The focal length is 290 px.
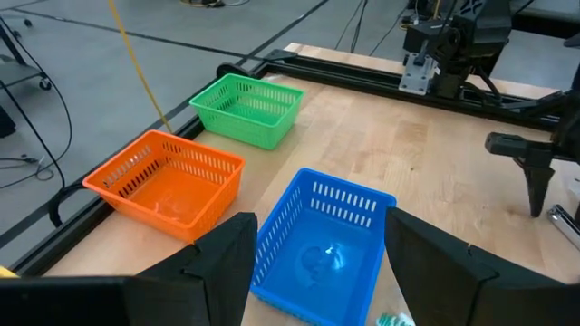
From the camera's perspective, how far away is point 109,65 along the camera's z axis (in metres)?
2.539

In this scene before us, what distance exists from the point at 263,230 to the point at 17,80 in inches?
109.55

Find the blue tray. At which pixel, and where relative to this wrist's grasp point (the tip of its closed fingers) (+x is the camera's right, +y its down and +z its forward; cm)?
(316, 244), offset (1.7, 7.0, 22.1)

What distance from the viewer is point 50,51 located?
9.021 feet

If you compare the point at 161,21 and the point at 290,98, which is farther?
the point at 161,21

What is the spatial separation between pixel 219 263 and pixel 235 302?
0.020 metres

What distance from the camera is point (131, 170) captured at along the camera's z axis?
1.224 ft

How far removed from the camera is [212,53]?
271.2 cm

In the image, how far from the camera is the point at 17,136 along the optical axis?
6.009 feet

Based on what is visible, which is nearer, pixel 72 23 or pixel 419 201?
pixel 419 201

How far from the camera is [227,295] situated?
73 mm

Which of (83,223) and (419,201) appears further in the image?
(419,201)

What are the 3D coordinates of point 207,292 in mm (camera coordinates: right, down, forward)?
(-18, 26, 61)

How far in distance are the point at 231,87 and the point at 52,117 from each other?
2.109 m

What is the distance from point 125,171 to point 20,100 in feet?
8.373

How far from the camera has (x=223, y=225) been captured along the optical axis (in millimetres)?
88

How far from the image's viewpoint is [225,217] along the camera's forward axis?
358 mm

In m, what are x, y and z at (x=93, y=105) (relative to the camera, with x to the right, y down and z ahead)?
(-1.419, -0.433, 2.078)
